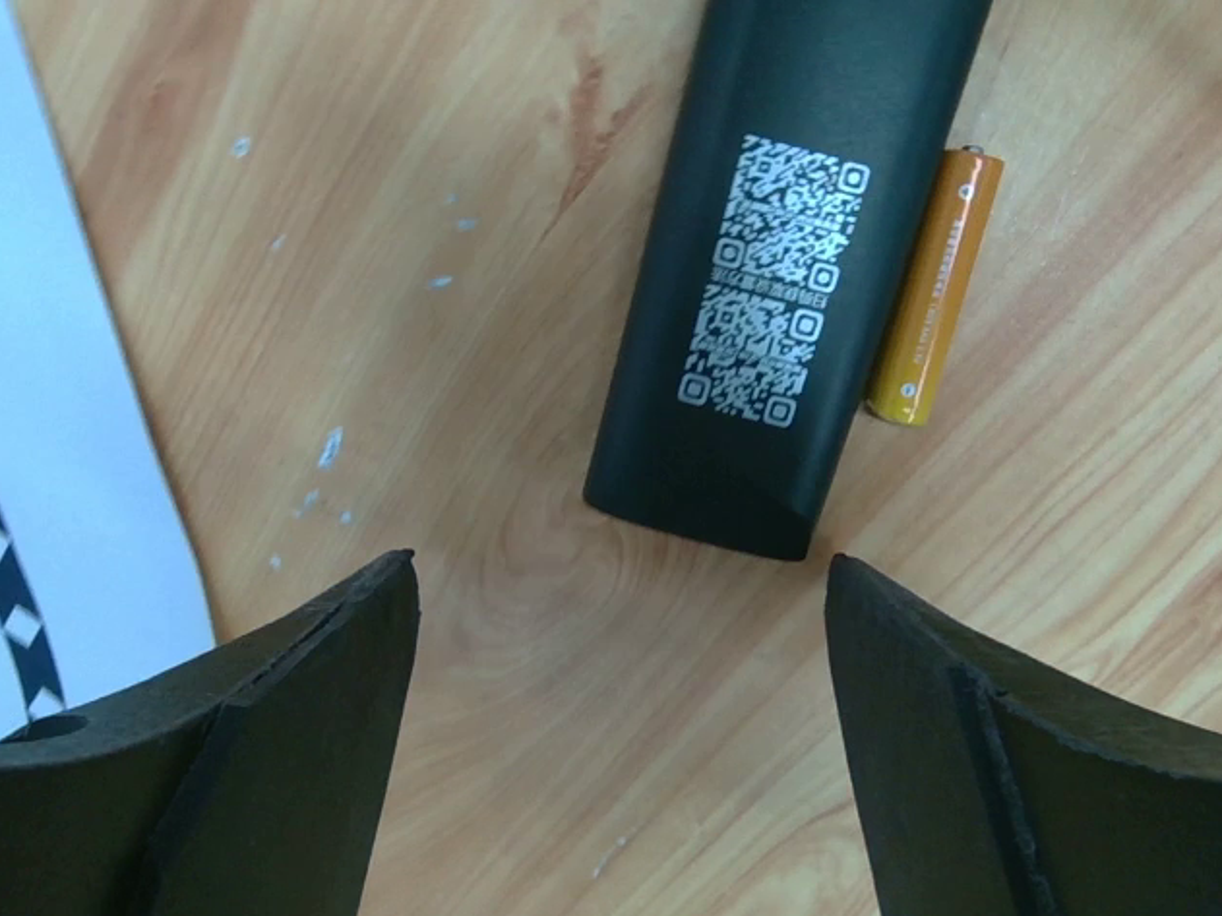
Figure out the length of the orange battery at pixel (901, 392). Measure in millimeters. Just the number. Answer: 42
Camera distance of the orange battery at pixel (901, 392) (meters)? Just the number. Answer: 0.134
